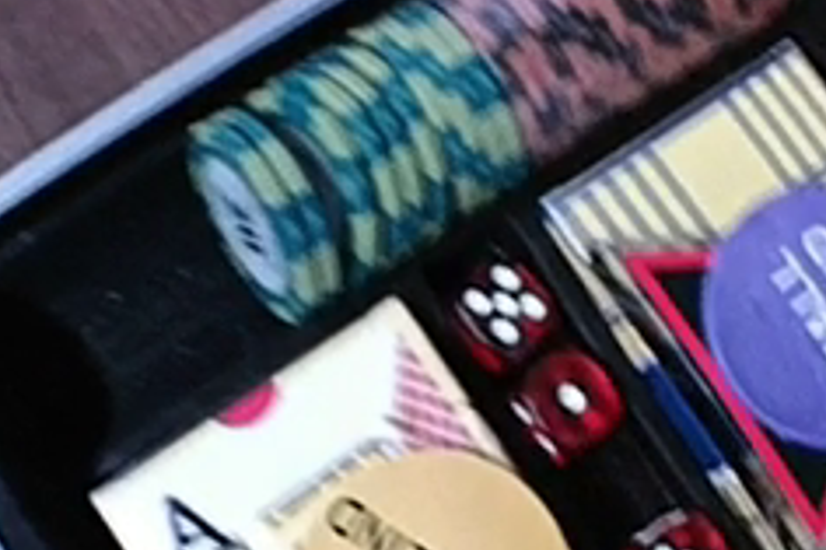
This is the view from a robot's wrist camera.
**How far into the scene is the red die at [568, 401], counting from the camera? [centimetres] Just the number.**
21.1

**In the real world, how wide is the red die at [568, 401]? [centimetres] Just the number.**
1.8

